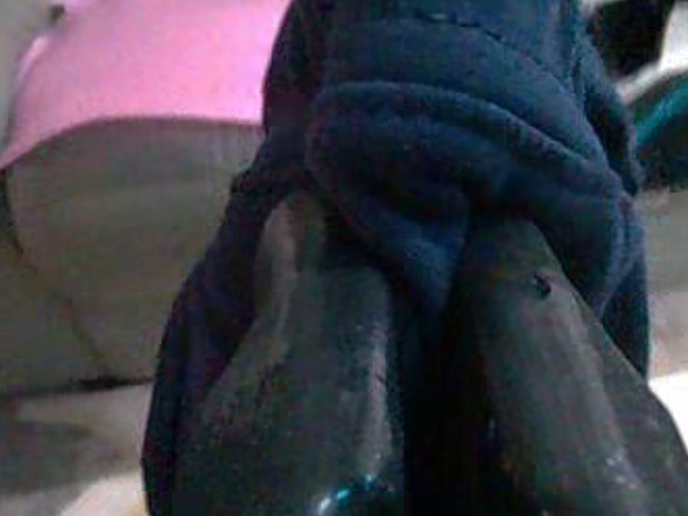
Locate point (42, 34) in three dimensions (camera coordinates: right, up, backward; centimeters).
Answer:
(-35.1, 25.9, -94.7)

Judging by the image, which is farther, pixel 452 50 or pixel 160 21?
pixel 160 21

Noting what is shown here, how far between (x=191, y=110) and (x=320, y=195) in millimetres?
729

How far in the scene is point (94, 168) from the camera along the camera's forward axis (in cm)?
78.9

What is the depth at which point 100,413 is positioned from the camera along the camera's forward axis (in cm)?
105.9

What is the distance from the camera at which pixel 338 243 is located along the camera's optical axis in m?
0.074

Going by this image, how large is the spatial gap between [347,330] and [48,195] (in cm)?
79.0

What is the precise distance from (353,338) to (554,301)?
0.055 feet

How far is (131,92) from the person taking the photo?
2.632 feet

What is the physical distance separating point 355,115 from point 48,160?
76.3 centimetres

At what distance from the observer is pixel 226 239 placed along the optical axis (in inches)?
4.20

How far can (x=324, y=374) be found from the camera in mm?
62

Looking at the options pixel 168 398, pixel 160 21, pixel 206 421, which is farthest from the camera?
pixel 160 21

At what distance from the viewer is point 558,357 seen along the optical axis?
6.4 cm

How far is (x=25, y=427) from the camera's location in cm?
105.1

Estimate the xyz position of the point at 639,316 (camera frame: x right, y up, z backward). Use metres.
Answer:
(0.038, -0.007, -0.107)

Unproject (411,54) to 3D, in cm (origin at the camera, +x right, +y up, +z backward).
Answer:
(0.6, 1.9, -7.7)

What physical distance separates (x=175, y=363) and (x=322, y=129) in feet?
0.196

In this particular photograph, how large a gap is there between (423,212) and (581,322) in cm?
1.7

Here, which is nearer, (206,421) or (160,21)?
(206,421)

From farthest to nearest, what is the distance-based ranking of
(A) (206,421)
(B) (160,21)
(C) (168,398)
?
(B) (160,21)
(C) (168,398)
(A) (206,421)

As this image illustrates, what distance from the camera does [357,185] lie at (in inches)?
2.92

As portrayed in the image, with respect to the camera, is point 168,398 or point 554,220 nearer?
point 554,220
